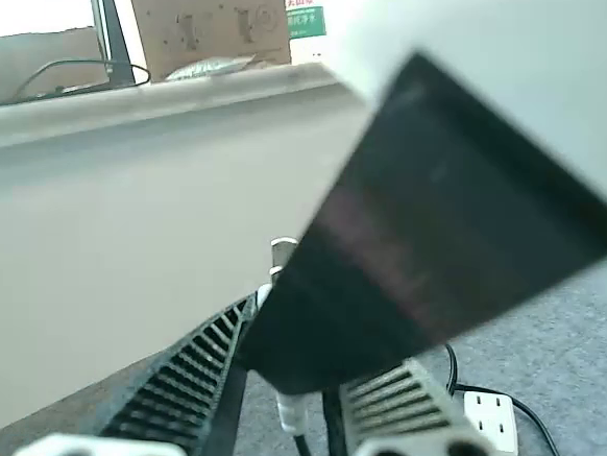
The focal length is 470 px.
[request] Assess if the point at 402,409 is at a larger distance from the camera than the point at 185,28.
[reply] No.
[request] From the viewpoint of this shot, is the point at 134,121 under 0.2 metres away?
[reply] No.
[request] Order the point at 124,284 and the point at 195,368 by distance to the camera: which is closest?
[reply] The point at 195,368.
